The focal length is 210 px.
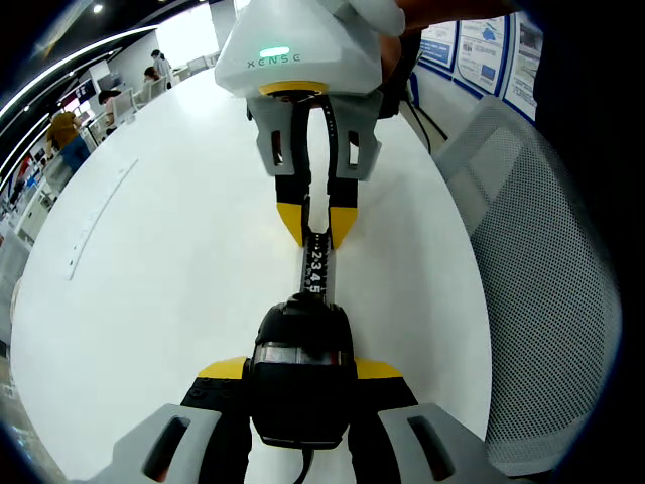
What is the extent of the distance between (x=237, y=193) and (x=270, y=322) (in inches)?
7.70

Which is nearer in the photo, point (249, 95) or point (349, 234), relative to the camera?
point (249, 95)

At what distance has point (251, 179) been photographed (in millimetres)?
249

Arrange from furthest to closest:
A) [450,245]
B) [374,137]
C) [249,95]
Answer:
[450,245] → [374,137] → [249,95]

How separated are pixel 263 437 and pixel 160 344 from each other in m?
0.144

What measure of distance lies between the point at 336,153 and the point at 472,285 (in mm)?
180

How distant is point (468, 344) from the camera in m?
0.142

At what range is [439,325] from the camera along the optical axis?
154 millimetres

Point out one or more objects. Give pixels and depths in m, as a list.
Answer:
- black tape measure (302, 368): 0.074 m

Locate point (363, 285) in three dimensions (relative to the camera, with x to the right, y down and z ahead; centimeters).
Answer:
(4.5, 2.5, 17.6)

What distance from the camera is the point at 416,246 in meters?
0.194

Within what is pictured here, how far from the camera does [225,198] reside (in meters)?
0.235

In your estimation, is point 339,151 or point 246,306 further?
point 246,306

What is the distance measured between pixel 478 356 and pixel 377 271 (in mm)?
131

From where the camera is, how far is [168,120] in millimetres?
435

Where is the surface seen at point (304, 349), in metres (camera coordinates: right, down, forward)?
(-0.002, 0.036, 0.079)

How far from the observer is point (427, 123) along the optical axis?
6.211 ft

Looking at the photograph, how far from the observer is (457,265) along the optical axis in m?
0.181
